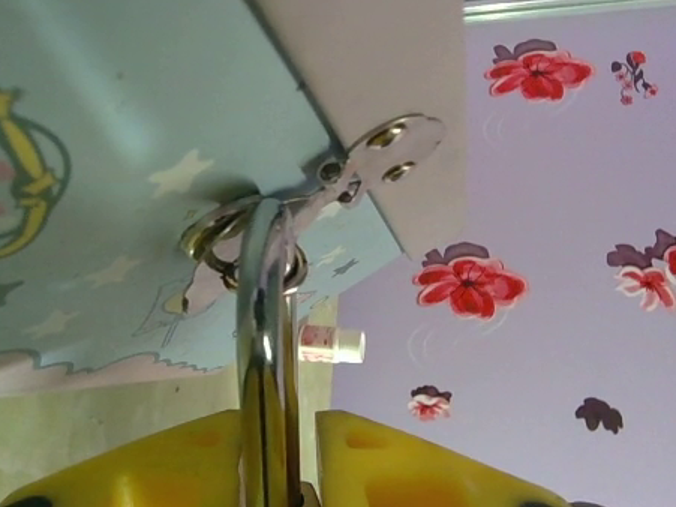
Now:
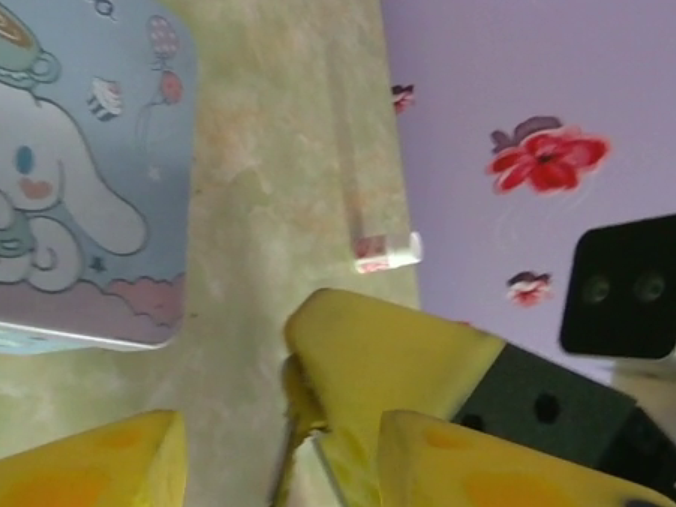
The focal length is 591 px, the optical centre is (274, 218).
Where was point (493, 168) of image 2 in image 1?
[420, 280]
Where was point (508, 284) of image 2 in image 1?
[412, 394]
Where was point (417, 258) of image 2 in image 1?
[360, 358]
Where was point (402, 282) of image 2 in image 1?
[323, 376]
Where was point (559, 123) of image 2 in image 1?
[487, 254]
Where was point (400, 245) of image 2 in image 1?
[348, 342]
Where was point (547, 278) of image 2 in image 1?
[449, 396]
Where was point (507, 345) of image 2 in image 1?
moved
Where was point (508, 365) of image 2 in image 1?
moved
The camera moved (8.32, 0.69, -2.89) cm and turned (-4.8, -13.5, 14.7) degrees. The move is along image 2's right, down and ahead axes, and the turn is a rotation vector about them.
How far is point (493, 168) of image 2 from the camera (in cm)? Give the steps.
Same point in image 1: (420, 280)
Lens distortion: small
Without the rotation = (420, 280) rotated by (4.8, 13.5, -14.7) degrees = (584, 173)
Parallax in x = 584 - 493 = 91 px
Pixels from centre = 584 - 274 = 310 px
Depth = (focal length * move right - pixels from centre * move ahead) / parallax = (591 * 8.32 - 310 * (-2.89)) / 91 = (4917.12 - (-895.9)) / 91 = 5813.02 / 91 = 63.9 cm
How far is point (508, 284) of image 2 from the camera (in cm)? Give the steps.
Same point in image 1: (412, 394)
Lens distortion: small
Without the rotation = (412, 394) rotated by (4.8, 13.5, -14.7) degrees = (603, 294)
Parallax in x = 603 - 508 = 95 px
Pixels from centre = 603 - 274 = 329 px
Depth = (focal length * move right - pixels from centre * move ahead) / parallax = (591 * 8.32 - 329 * (-2.89)) / 95 = (4917.12 - (-950.81)) / 95 = 5867.93 / 95 = 61.8 cm
